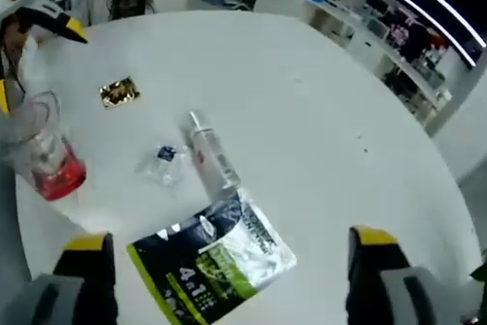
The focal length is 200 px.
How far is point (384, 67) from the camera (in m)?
1.81
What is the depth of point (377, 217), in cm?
27.0
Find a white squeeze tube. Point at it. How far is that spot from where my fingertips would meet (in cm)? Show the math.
Where the fingertips would meet: pixel (247, 225), depth ≈ 12.8 cm
White squeeze tube: pixel (218, 174), depth ≈ 23.4 cm
Forward = object depth - fingertip depth = 23.4 - 12.8 = 10.6 cm
Right of the fingertips ≈ -2.5 cm
Down from the fingertips ≈ -1.8 cm
Straight-line distance = √(forward² + right² + down²) = √(10.6² + (-2.5)² + (-1.8)²) = 11.0 cm
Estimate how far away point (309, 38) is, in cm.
73.1
